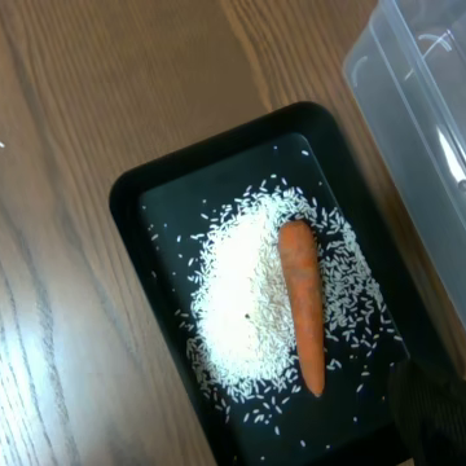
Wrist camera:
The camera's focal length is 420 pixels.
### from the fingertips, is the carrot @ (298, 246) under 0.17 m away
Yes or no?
No.

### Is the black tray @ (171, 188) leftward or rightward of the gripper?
Left.

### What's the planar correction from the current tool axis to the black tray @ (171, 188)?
Left by 16 mm and down by 49 mm.

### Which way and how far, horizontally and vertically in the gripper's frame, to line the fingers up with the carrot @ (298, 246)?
Right by 83 mm and down by 80 mm.

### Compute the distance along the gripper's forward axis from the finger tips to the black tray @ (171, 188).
262 mm.

